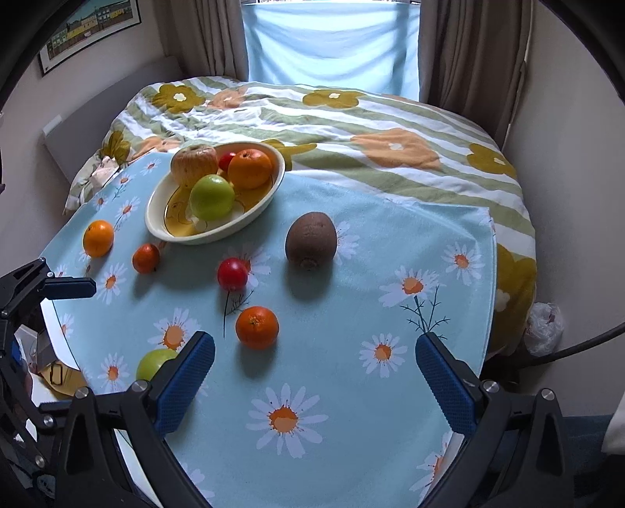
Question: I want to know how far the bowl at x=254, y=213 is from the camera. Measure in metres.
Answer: 0.248

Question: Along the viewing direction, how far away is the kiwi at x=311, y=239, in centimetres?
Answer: 21.5

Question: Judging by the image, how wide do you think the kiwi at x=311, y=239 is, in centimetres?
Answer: 4.9

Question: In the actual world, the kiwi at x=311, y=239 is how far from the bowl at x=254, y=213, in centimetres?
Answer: 7.8

